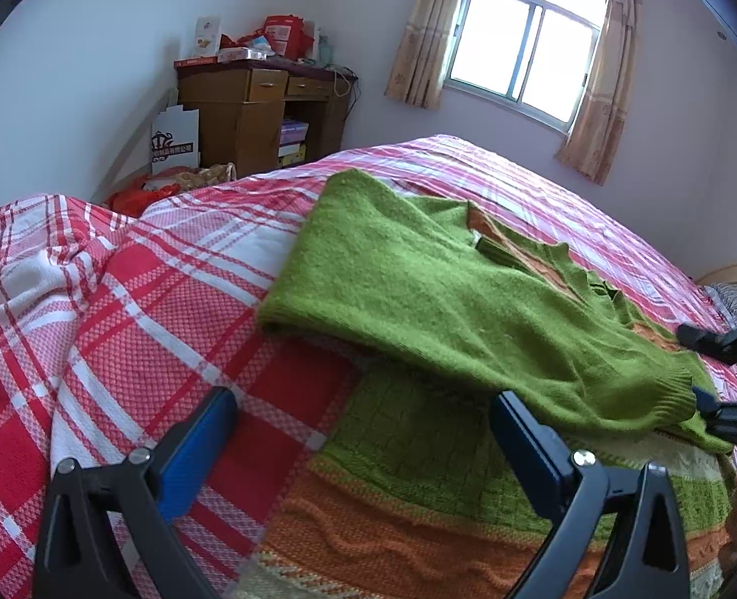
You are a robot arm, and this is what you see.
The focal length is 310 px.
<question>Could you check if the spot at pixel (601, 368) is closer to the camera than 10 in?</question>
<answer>yep</answer>
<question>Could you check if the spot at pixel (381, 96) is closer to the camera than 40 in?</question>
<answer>nope</answer>
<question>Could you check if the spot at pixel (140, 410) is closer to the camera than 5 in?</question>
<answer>yep</answer>
